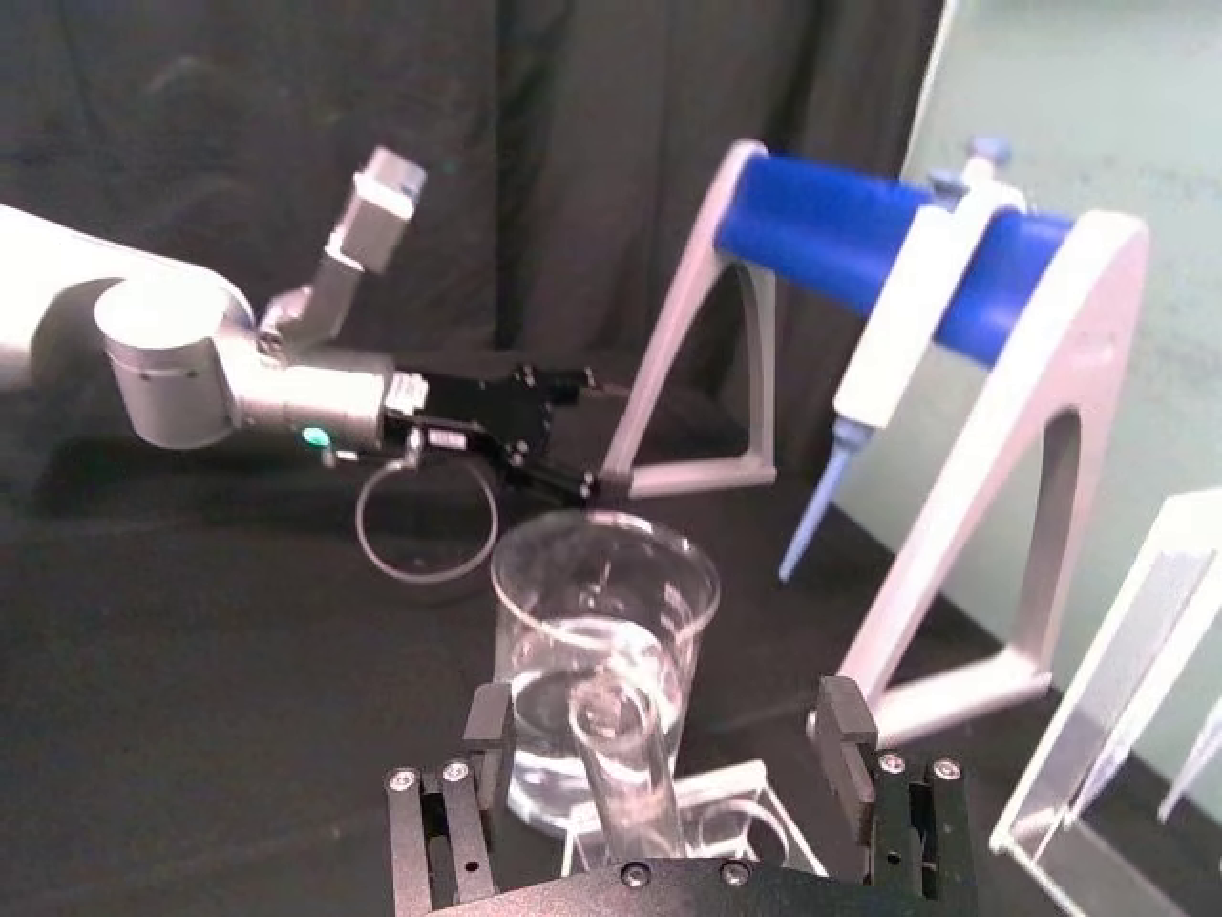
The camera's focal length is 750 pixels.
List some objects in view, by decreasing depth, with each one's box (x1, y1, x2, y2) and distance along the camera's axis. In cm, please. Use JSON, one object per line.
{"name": "blue pipette tip", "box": [779, 418, 873, 585], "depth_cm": 38.3}
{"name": "clear glass beaker", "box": [491, 510, 720, 835], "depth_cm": 36.2}
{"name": "blue and white rack", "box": [601, 141, 1149, 743], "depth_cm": 31.3}
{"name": "clear acrylic stand", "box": [989, 489, 1222, 917], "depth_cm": 28.9}

